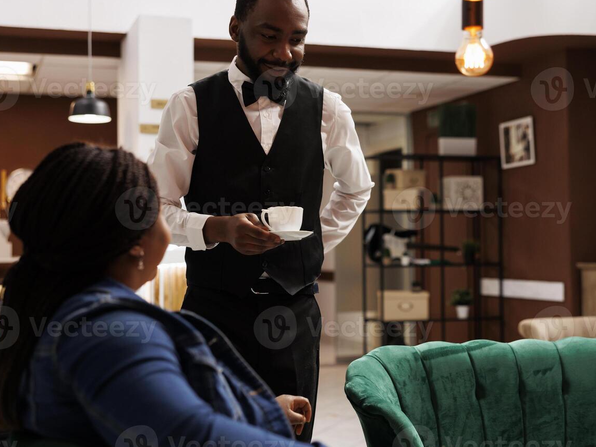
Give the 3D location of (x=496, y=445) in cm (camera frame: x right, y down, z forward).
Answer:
(57, 63, 214)

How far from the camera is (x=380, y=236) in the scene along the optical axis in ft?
22.1

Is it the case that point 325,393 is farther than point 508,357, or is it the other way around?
point 325,393

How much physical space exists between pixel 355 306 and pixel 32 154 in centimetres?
414

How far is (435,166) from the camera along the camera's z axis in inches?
319

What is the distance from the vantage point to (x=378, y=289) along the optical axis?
28.8 feet

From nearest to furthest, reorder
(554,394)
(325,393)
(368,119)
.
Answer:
(554,394)
(325,393)
(368,119)

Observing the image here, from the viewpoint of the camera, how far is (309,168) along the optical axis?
1.81 meters

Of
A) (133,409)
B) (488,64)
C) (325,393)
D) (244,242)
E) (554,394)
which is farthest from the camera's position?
(325,393)

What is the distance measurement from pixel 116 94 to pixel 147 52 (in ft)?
9.45

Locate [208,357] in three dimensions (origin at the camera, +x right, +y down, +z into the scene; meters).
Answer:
(-0.11, 0.17, 0.94)

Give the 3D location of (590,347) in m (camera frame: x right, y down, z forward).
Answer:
(0.90, 0.38, 2.30)

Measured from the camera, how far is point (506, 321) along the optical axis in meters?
7.09

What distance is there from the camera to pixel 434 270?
8138mm

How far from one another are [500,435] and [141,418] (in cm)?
158

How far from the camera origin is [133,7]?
565 cm

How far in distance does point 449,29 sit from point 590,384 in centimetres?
453

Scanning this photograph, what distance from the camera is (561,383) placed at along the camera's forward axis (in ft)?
7.31

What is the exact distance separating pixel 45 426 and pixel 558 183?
6.05 meters

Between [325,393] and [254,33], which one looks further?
[325,393]

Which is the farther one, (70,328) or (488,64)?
(488,64)

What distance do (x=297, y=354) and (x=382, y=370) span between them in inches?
15.7

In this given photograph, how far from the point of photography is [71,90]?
26.2ft
